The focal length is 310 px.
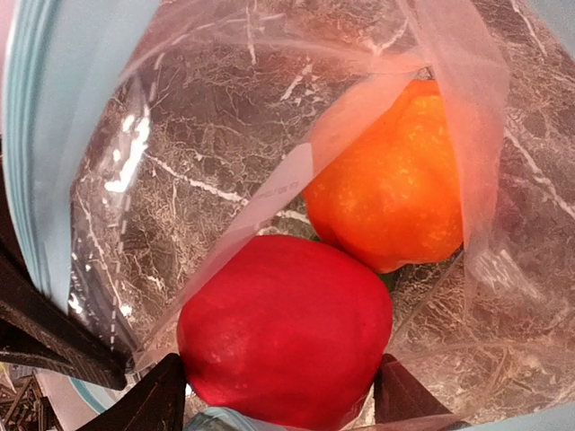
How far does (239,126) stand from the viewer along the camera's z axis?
25.9cm

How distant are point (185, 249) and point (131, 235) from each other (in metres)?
0.097

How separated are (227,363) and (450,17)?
9.95 inches

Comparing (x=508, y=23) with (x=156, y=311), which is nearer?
(x=508, y=23)

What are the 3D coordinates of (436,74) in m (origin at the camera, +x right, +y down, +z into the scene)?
(0.107, -0.097, 0.177)

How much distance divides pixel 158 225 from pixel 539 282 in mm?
329

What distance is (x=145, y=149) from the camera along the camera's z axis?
331 millimetres

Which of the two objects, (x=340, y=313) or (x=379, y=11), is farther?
(x=379, y=11)

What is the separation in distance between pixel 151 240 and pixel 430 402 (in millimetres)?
303

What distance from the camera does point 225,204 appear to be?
0.850ft

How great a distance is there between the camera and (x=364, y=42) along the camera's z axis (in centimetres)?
20.6

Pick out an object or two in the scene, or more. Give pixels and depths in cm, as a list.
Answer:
- red fruit (287, 332): 7.9 cm
- orange fruit (395, 197): 10.4 cm

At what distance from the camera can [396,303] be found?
0.182 m

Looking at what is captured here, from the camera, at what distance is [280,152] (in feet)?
0.771

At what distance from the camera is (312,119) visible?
0.223m

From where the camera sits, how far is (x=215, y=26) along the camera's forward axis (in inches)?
11.60

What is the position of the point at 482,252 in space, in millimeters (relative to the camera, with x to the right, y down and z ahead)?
(122, 22, 157)

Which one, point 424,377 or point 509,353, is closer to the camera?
point 509,353
